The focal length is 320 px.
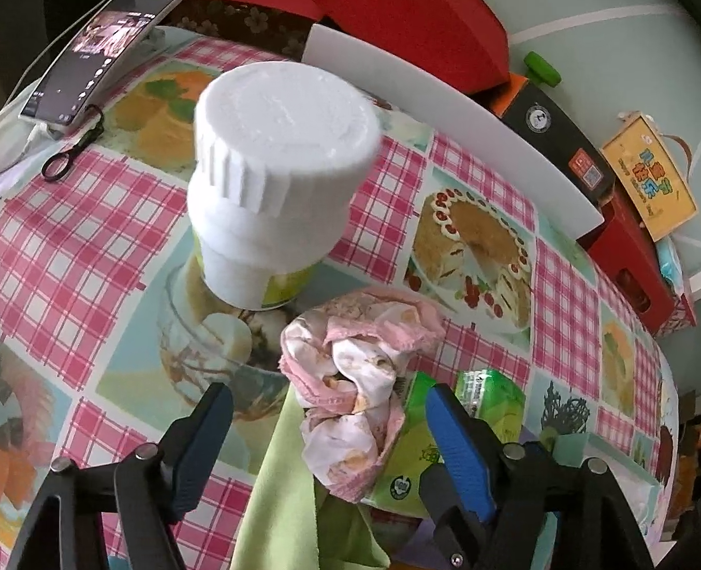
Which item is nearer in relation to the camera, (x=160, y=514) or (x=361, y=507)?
(x=160, y=514)

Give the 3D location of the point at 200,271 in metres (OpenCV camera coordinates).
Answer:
(-0.074, -0.007, 0.145)

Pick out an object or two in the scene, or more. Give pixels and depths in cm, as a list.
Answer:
- rag (354,379): 11.7 cm
- white-capped plastic bottle (277,177): 6.4 cm

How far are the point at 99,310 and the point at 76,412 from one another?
5.2 centimetres

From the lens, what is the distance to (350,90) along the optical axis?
0.081 metres

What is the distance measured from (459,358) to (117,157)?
246mm

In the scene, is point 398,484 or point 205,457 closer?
point 205,457

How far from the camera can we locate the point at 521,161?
29.5 centimetres

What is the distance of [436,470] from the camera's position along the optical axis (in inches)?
3.86

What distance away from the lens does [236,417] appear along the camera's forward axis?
12.6 cm

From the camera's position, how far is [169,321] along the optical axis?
13.1 cm

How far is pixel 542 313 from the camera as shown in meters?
0.224

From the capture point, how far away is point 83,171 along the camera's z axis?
0.136 metres

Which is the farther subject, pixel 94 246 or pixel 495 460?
pixel 94 246

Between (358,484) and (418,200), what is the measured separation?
0.181 metres

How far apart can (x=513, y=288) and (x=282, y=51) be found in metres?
0.442

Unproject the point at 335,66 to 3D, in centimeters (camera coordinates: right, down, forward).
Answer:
(-1.1, -23.0, 27.8)

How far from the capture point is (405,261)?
191 mm
